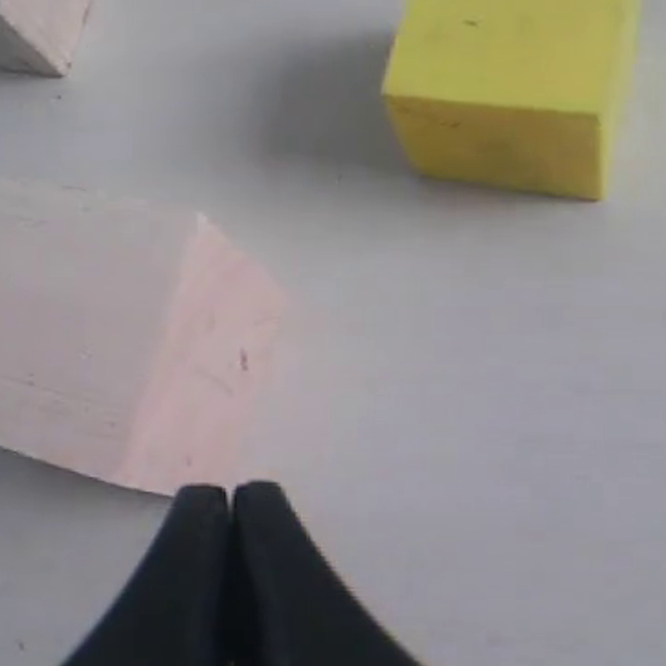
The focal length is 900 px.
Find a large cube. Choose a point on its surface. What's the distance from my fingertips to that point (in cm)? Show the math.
Where the fingertips would meet: pixel (230, 553), depth ≈ 12.0 cm
Large cube: pixel (98, 336), depth ≈ 25.6 cm
Forward = object depth - fingertip depth = 25.6 - 12.0 = 13.6 cm
Right of the fingertips ≈ -3.6 cm
Down from the fingertips ≈ -2.3 cm
Straight-line distance = sqrt(forward^2 + right^2 + down^2) = sqrt(13.6^2 + (-3.6)^2 + (-2.3)^2) = 14.3 cm
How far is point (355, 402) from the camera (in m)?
0.302
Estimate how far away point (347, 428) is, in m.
0.301
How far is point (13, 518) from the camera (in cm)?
33.9
